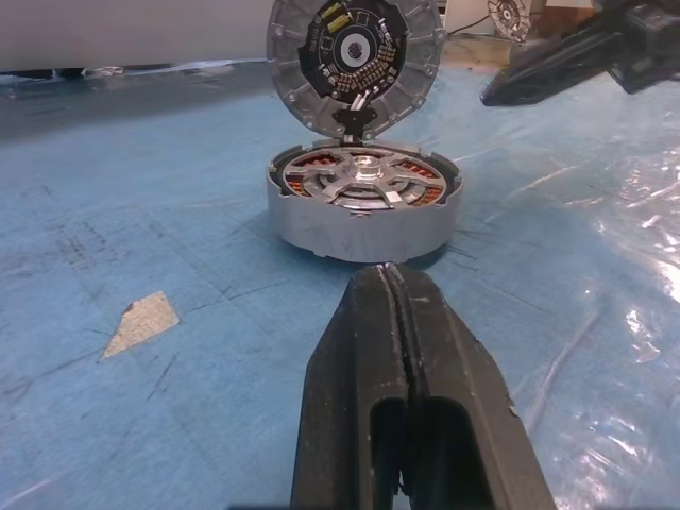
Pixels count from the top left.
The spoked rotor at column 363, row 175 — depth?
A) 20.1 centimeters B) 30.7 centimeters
A
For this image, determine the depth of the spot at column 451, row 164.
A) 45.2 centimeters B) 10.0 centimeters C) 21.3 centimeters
C
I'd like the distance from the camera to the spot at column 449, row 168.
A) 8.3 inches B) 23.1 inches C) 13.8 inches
A
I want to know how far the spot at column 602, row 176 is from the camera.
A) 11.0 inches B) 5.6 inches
A
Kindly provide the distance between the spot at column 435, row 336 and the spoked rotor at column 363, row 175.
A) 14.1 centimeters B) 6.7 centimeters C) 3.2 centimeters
A
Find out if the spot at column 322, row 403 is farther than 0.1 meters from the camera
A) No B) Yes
A
